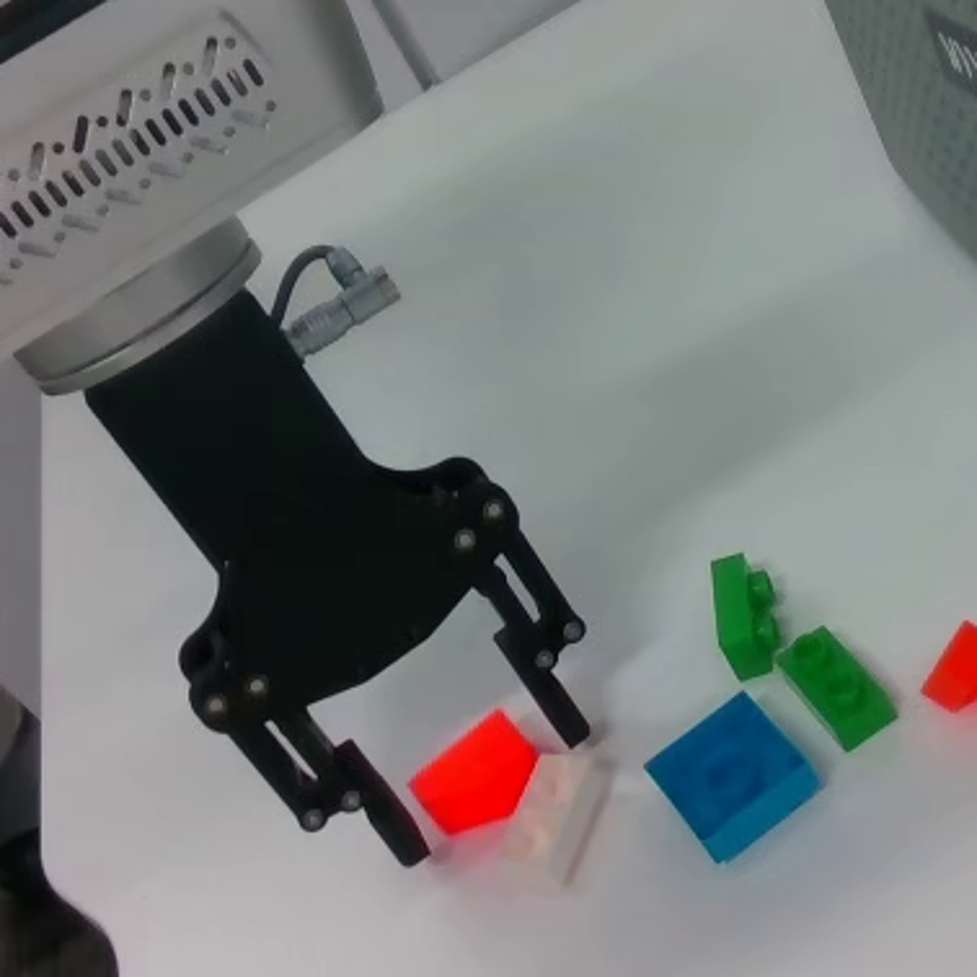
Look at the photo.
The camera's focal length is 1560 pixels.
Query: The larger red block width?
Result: 33 mm.
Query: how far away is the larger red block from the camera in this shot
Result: 409 mm.
